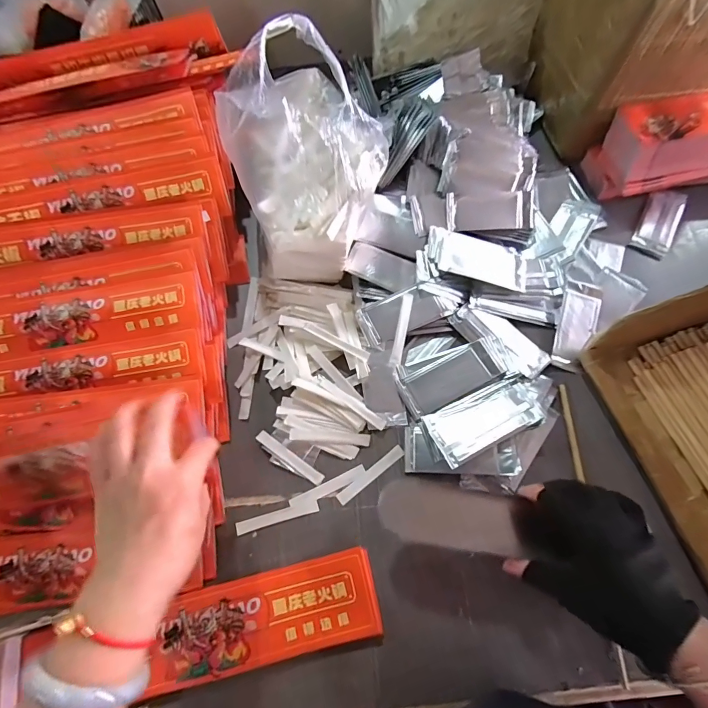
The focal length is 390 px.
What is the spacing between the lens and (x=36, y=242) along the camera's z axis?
0.476 meters

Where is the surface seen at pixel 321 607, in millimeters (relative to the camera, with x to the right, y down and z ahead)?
(-33, 253, 377)

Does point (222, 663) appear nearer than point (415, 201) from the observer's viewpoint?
Yes

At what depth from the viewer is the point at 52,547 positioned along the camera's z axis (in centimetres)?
39.0

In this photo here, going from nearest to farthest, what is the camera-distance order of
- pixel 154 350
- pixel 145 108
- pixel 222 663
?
pixel 222 663, pixel 154 350, pixel 145 108

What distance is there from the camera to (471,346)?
1.553ft

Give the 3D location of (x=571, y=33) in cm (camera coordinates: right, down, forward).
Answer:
(30.0, -44.0, 54.8)

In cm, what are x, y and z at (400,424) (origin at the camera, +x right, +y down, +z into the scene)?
(5.6, 8.5, 46.0)

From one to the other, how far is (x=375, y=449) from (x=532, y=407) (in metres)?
0.181

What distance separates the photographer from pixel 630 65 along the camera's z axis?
0.497 metres

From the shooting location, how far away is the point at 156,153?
0.483 meters

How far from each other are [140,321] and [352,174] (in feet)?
0.963

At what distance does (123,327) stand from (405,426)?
34.9cm

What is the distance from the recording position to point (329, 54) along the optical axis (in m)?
0.366

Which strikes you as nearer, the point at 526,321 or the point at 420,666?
the point at 420,666

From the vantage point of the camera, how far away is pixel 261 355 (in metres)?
0.494

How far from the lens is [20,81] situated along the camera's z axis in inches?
20.99

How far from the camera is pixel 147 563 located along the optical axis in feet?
0.800

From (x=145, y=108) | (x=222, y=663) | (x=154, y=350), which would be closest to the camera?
(x=222, y=663)

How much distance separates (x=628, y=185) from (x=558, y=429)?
365 millimetres

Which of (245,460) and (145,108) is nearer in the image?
(245,460)

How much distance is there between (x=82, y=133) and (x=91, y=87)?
0.076 m

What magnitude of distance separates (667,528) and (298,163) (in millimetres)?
585
